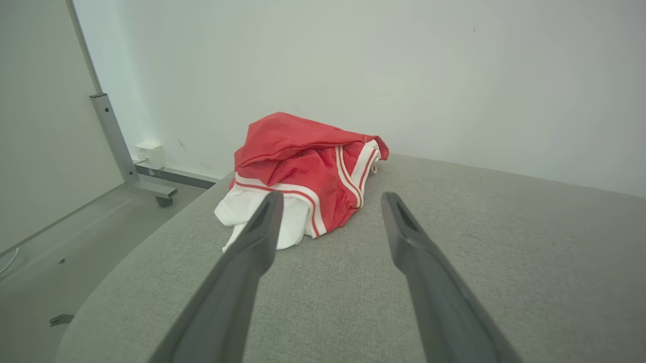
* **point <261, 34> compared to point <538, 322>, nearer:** Point <538, 322>
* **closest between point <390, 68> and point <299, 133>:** Point <299, 133>
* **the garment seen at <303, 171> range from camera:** 28 centimetres
